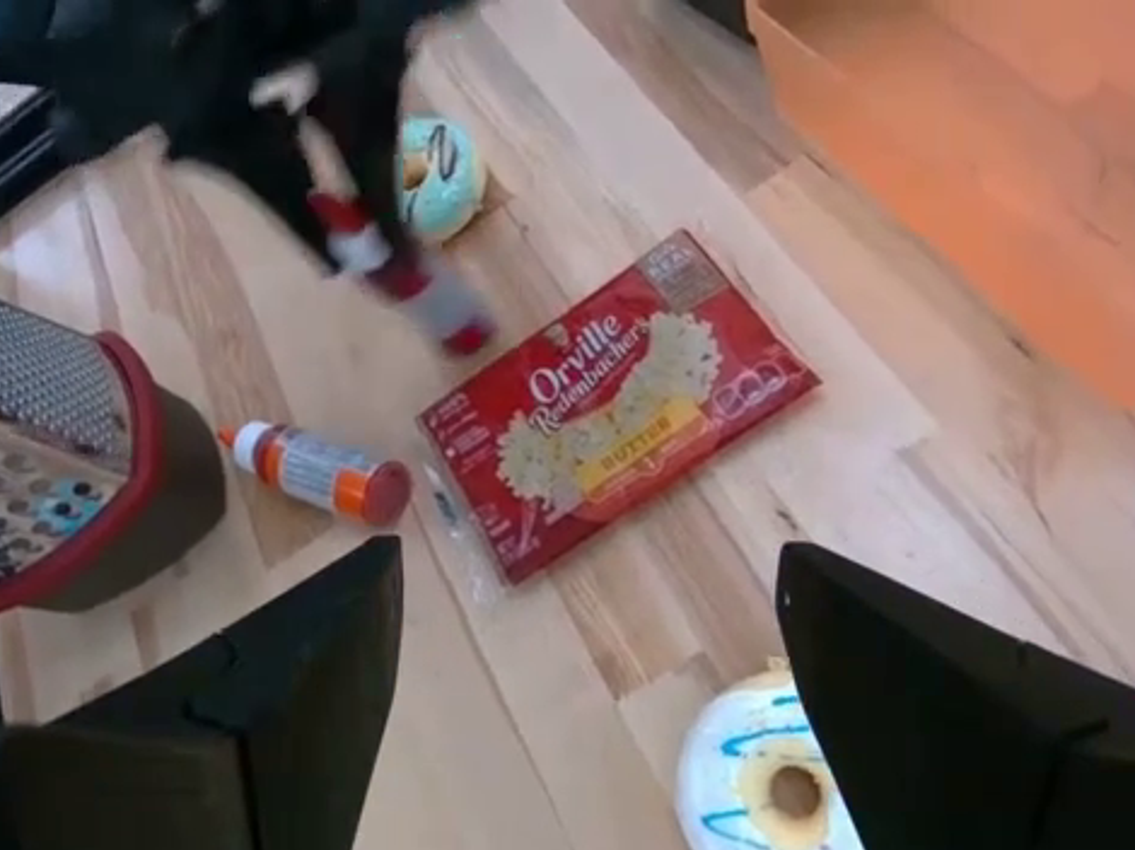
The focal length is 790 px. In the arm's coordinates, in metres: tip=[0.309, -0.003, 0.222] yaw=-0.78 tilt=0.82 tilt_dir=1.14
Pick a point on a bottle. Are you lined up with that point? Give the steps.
Bottle: at (394, 274)
Going straight down, the gripper lands at: (746, 696)
Error right in the picture ≈ -0.122 m
Error up in the picture ≈ 0.170 m
Picture right, in the arm's axes = (cos(yaw), sin(yaw)) = (cos(-0.78), sin(-0.78)) = (0.711, -0.703)
Picture up, in the arm's axes = (-sin(yaw), cos(yaw)) = (0.703, 0.711)
Move = error right × picture right + error up × picture up = -0.122 × (0.711, -0.703) + 0.170 × (0.703, 0.711) = (0.033, 0.207) m
New position = tip + move = (0.309, -0.003) + (0.033, 0.207) = (0.342, 0.204) m
Distance to move = √(0.033² + 0.207²) = 0.210 m
Lined up (within 0.02 m)? 0.210 ≥ 0.02, so no
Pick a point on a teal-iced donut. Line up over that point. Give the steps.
Teal-iced donut: at (443, 175)
Going straight down, the gripper lands at: (746, 696)
Error right in the picture ≈ -0.131 m
Error up in the picture ≈ 0.274 m
Picture right, in the arm's axes = (cos(yaw), sin(yaw)) = (cos(-0.78), sin(-0.78)) = (0.711, -0.703)
Picture up, in the arm's axes = (-sin(yaw), cos(yaw)) = (0.703, 0.711)
Move = error right × picture right + error up × picture up = -0.131 × (0.711, -0.703) + 0.274 × (0.703, 0.711) = (0.099, 0.287) m
New position = tip + move = (0.309, -0.003) + (0.099, 0.287) = (0.408, 0.284) m
Distance to move = √(0.099² + 0.287²) = 0.304 m
Lined up before moving (within 0.02 m)? 0.304 ≥ 0.02, so no
